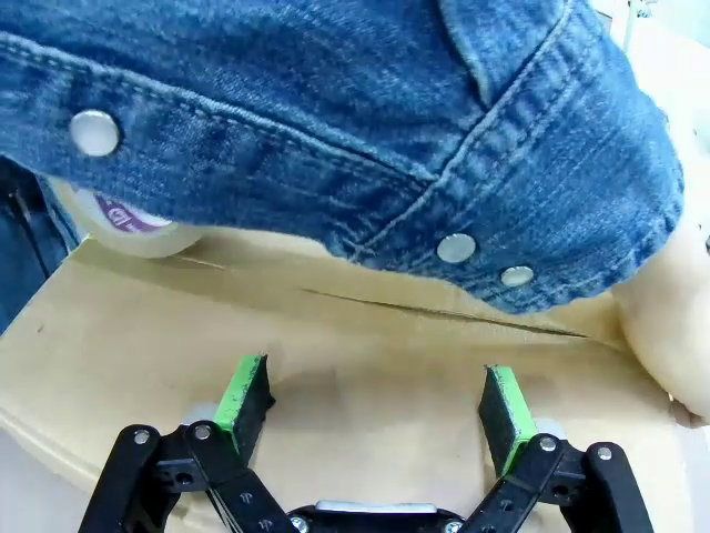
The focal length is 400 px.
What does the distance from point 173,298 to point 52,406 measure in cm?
8.1

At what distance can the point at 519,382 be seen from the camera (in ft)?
0.529

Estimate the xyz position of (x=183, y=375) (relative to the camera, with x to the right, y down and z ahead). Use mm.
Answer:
(-75, 37, 153)

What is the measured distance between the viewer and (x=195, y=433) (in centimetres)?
10.3

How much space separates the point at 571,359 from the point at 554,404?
3.0 cm

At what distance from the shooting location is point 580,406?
0.151 metres

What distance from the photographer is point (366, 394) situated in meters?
0.155

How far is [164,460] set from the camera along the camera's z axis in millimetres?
94

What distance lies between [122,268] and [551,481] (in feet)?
0.727

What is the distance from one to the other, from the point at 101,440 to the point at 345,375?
10.4cm

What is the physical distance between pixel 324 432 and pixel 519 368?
0.295 feet

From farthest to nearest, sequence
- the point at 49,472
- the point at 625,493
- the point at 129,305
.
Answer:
the point at 129,305, the point at 49,472, the point at 625,493

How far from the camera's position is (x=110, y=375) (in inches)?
5.80

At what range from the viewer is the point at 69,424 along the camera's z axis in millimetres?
128

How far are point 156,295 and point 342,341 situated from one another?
9.7cm

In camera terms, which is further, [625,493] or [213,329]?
[213,329]

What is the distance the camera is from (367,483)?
0.421 feet

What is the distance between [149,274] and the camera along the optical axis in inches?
7.63

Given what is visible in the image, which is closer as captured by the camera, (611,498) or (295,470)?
(611,498)

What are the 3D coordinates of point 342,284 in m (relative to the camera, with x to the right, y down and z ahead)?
(-0.010, -0.001, 0.195)

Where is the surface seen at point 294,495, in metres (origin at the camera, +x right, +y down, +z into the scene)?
(-0.023, 0.071, 0.123)

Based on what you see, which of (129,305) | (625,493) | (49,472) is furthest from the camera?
(129,305)

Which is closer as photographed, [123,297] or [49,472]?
[49,472]
